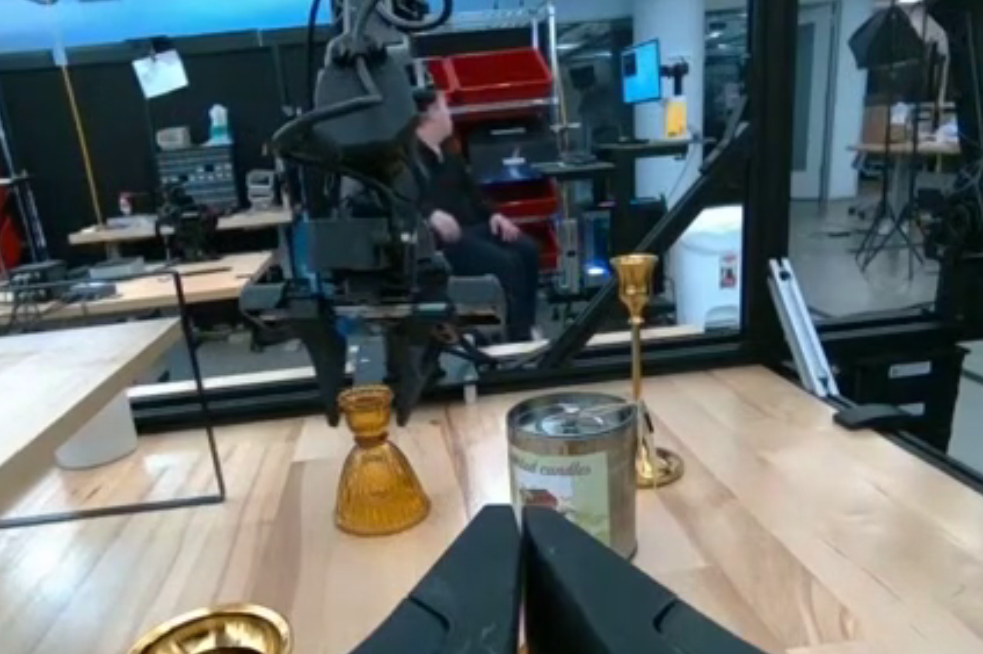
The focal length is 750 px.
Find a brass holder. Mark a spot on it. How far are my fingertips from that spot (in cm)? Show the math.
Where the fingertips would meet: at (520, 547), depth ≈ 11.0 cm
Brass holder: at (381, 492), depth ≈ 51.1 cm
Ahead = object depth - fingertip depth = 51.1 - 11.0 = 40.1 cm
Right of the fingertips ≈ -5.7 cm
Down from the fingertips ≈ 3.3 cm
Straight-line distance = √(ahead² + right² + down²) = √(40.1² + (-5.7)² + 3.3²) = 40.6 cm
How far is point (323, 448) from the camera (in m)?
0.67
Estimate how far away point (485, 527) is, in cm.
9.6
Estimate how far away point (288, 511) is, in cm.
56.2
